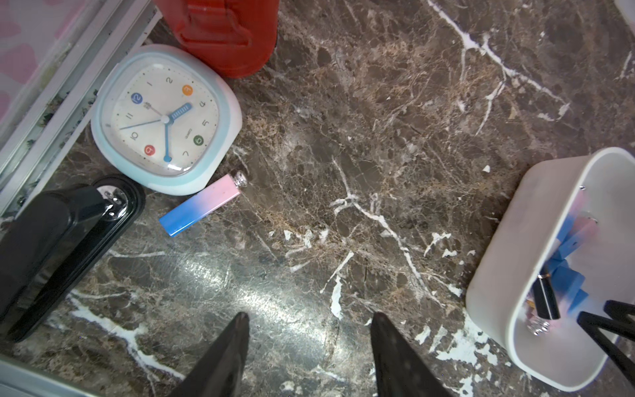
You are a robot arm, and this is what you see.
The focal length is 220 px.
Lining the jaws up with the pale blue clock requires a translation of 4.5 inches left and 2.4 inches up.
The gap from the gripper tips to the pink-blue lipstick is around 5.7 inches.
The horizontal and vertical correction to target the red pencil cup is 2.1 inches left and 4.4 inches up.
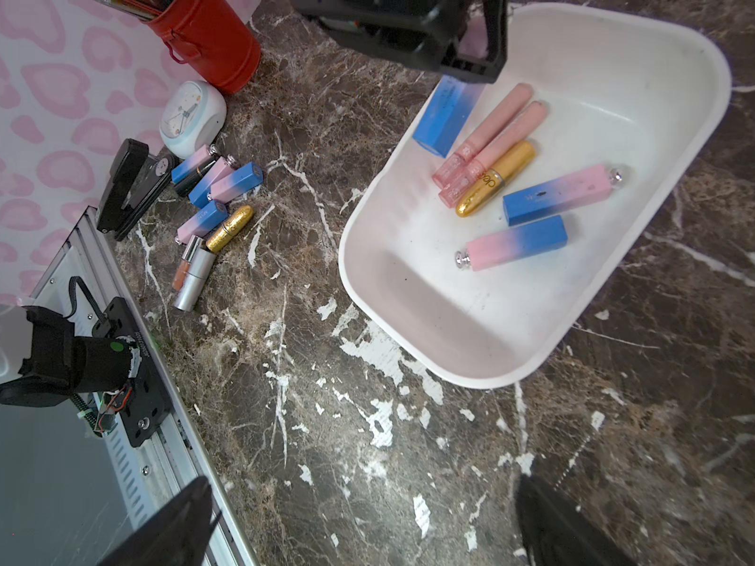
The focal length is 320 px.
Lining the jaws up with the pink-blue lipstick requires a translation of 2.0 inches right and 3.4 inches up.
